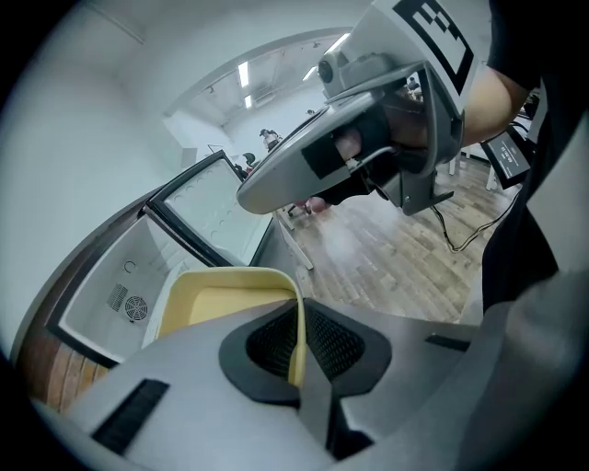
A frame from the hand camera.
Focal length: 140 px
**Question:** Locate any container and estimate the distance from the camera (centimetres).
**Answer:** (x=221, y=300), 15.0 centimetres

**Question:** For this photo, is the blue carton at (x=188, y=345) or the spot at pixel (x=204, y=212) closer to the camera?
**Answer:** No blue carton in this image.

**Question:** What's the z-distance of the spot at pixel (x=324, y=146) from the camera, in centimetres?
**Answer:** Approx. 6.2 centimetres.

